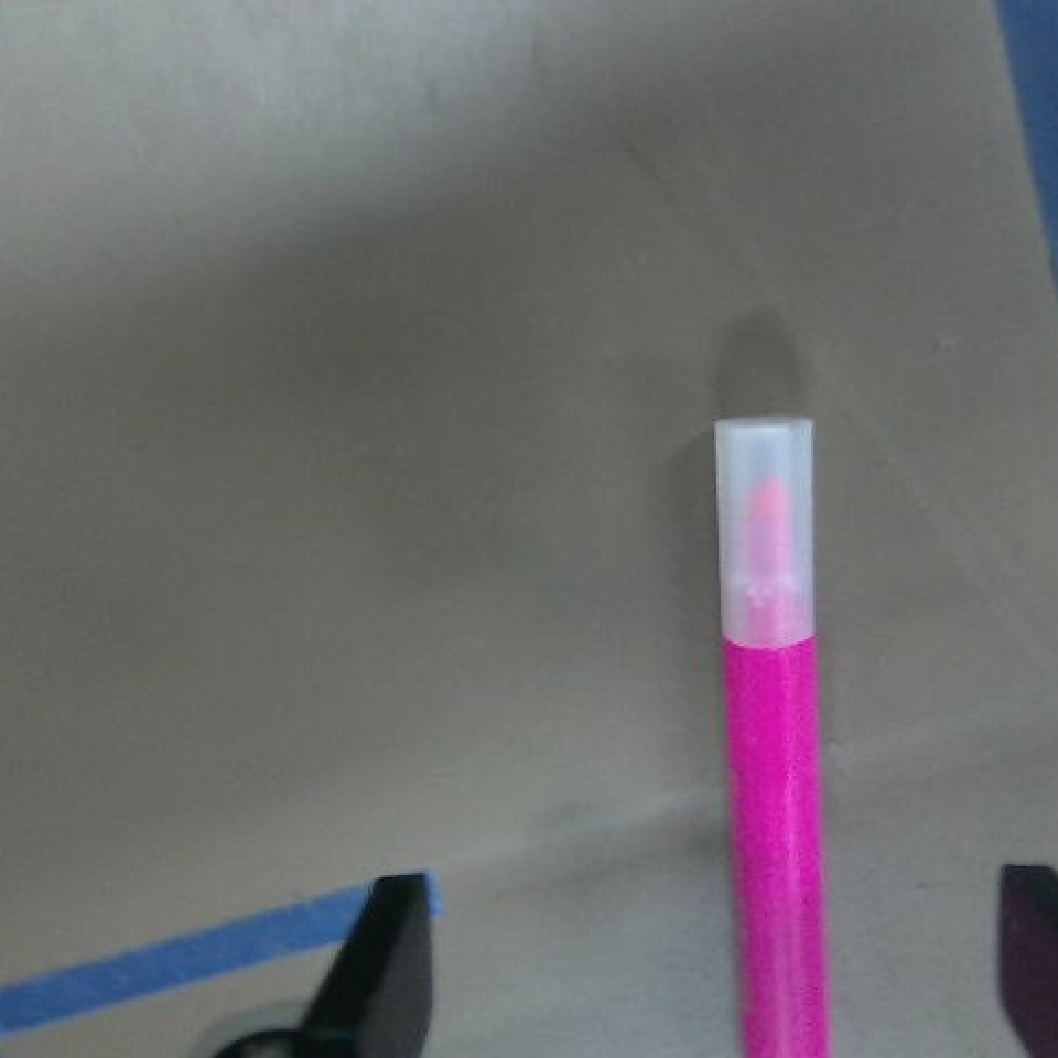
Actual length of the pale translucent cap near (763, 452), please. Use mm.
approximately 42 millimetres
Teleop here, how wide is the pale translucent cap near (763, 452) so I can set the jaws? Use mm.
approximately 17 millimetres
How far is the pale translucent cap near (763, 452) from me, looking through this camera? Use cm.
approximately 18.1 centimetres
